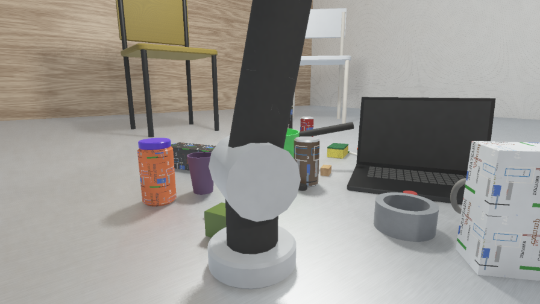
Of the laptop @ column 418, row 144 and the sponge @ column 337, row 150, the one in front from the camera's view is the laptop.
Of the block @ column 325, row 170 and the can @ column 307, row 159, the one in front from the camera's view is the can.
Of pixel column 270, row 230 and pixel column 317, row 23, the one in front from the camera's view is pixel column 270, row 230.
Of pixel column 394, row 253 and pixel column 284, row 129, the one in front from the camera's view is pixel column 284, row 129.
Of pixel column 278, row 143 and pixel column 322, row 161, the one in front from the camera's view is pixel column 278, row 143.
